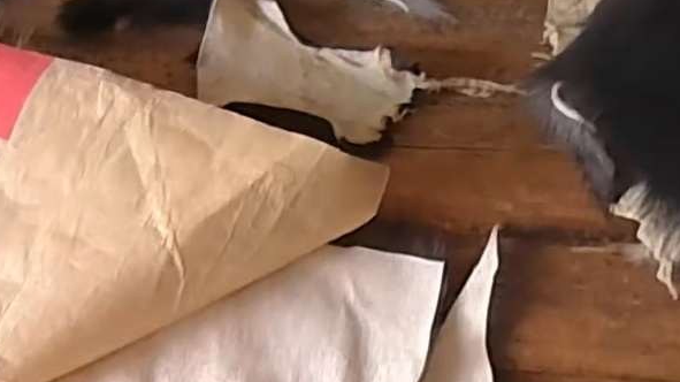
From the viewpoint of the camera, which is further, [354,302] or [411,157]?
[411,157]

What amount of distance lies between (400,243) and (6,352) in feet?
0.646

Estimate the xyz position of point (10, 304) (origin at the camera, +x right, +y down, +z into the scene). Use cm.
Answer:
(-15.2, 5.2, 32.2)

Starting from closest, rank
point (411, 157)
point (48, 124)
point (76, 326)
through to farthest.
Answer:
point (76, 326) → point (48, 124) → point (411, 157)

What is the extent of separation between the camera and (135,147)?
0.343 metres

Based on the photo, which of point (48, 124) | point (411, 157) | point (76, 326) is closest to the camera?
point (76, 326)

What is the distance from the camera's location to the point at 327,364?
348 mm

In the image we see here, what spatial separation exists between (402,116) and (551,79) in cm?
8.5

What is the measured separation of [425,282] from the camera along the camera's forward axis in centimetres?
36.2

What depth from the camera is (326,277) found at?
366 millimetres

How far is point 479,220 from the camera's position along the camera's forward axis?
38.6 centimetres

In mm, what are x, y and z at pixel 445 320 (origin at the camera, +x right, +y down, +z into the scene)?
(53, 64, 357)

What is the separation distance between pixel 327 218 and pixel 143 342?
11.3 centimetres

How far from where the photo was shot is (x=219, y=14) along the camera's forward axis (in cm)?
43.1

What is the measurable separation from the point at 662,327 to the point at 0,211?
33.5cm

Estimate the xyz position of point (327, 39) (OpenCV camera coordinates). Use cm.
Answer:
(-0.8, -9.6, 43.9)

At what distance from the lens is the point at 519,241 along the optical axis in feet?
1.236

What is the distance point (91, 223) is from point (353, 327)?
0.138 meters

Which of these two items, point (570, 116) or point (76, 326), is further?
point (570, 116)

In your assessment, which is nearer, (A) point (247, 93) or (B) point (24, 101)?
(B) point (24, 101)

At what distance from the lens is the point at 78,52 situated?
0.440 m

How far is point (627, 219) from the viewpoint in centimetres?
37.9

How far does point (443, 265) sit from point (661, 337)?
11.1 cm
